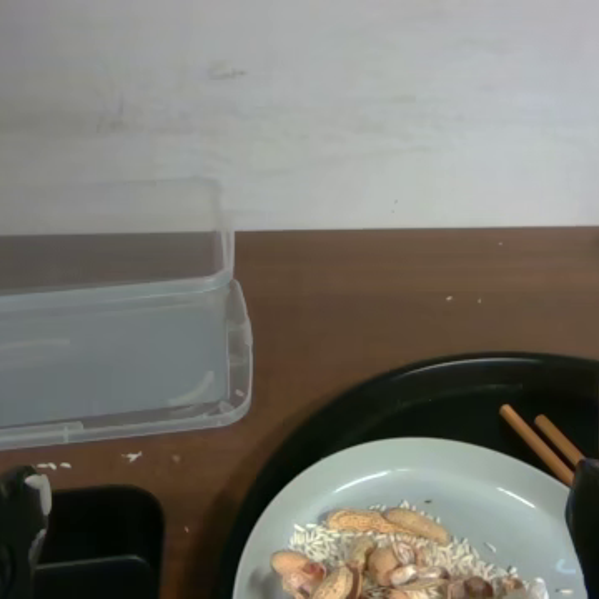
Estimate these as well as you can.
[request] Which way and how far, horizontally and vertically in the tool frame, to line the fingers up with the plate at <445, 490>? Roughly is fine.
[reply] 7 centimetres right, 15 centimetres down
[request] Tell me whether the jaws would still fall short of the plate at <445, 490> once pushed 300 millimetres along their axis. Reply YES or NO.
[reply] NO
